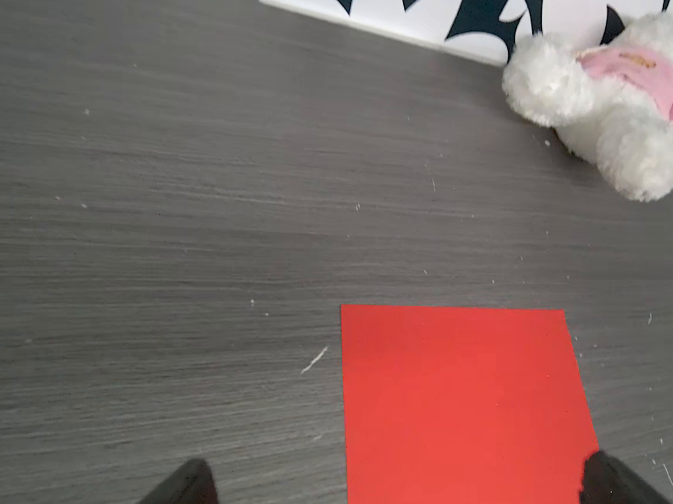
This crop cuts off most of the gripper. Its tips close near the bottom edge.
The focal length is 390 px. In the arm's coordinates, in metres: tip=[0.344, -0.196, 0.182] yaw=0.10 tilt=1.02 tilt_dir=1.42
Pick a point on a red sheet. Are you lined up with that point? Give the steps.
Red sheet: pixel (471, 442)
Where the gripper would land if lowered straight down: (293, 487)
Error right in the image: about 0.124 m
Error up in the image: about 0.027 m
Image right, in the arm's axes = (cos(yaw), sin(yaw)) = (cos(0.10), sin(0.10)) = (0.995, 0.100)
Image up, in the arm's axes = (-sin(yaw), cos(yaw)) = (-0.100, 0.995)
Move = error right * image right + error up * image up = 0.124 * (0.995, 0.100) + 0.027 * (-0.100, 0.995) = (0.121, 0.039) m
Goal = tip + move = (0.344, -0.196) + (0.121, 0.039) = (0.465, -0.157) m
Length of the move = sqrt(0.121^2 + 0.039^2) = 0.127 m
Lined up (within 0.02 m)? 0.127 >= 0.02, so no
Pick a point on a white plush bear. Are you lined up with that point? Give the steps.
White plush bear: pixel (631, 111)
Where the gripper would land if lowered straight down: (293, 487)
Error right in the image: about 0.269 m
Error up in the image: about 0.294 m
Image right, in the arm's axes = (cos(yaw), sin(yaw)) = (cos(0.10), sin(0.10)) = (0.995, 0.100)
Image up, in the arm's axes = (-sin(yaw), cos(yaw)) = (-0.100, 0.995)
Move = error right * image right + error up * image up = 0.269 * (0.995, 0.100) + 0.294 * (-0.100, 0.995) = (0.238, 0.319) m
Goal = tip + move = (0.344, -0.196) + (0.238, 0.319) = (0.582, 0.123) m
Length of the move = sqrt(0.238^2 + 0.319^2) = 0.398 m
Lined up (within 0.02 m)? 0.398 >= 0.02, so no
